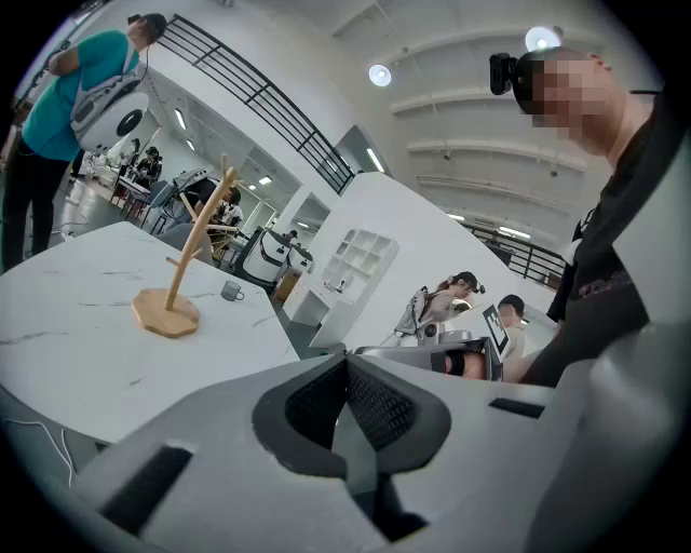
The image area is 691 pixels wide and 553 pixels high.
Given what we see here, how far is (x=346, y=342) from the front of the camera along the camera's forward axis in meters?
2.344

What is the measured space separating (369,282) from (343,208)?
6.712ft

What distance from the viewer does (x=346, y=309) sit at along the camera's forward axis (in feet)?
7.483

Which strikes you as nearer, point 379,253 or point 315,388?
point 315,388

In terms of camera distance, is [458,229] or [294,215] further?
[294,215]

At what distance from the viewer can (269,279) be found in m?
2.779

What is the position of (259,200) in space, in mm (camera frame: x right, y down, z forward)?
(-2462, -2187, 4182)

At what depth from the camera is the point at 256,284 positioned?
2.591m

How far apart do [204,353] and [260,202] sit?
4894mm

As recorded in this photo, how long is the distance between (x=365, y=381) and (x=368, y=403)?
0.041ft

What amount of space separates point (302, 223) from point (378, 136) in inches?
129.02

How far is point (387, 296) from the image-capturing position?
227.9 centimetres

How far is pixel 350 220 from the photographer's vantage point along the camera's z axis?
328.0cm

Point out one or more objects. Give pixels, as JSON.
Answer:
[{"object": "tree", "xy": [178, 280]}]

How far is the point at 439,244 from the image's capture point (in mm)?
2118

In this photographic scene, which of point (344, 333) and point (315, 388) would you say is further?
point (344, 333)

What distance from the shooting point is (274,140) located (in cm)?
262.4

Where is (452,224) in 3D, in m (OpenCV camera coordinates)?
(1.599, -0.766, 2.107)
